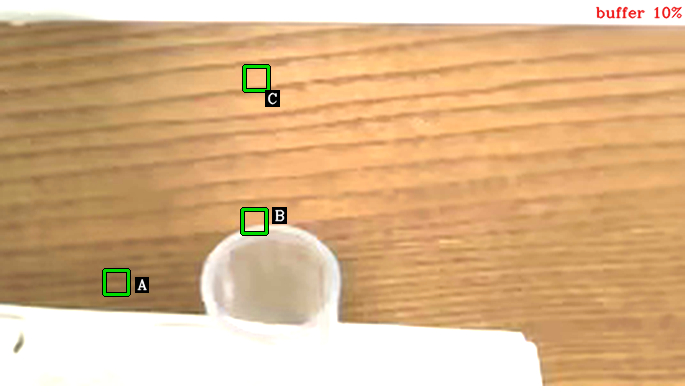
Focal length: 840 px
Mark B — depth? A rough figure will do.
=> Roughly 25 cm.
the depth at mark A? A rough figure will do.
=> 23 cm or so.
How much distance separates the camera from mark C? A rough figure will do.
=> It's 28 cm away.
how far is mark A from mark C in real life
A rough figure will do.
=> About 9 cm apart.
